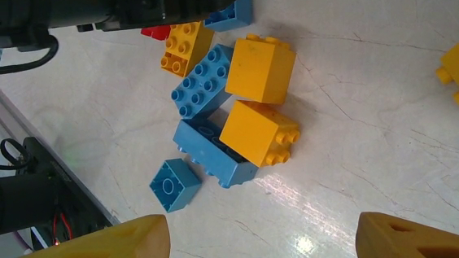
**Hauling the yellow brick @ (263, 63) over to the red lego @ (159, 32), which side of the yellow brick @ (263, 63) is the trailing side, left or right?**
Right

**If a divider is placed between the red lego @ (159, 32) and the yellow brick @ (263, 63), on which side of it in the image does the yellow brick @ (263, 63) end up, left or right?**
Right

**With respect to the smooth blue brick @ (174, 185), does a leftward slide of the gripper in the camera image move it away from it or toward it?**
Toward it

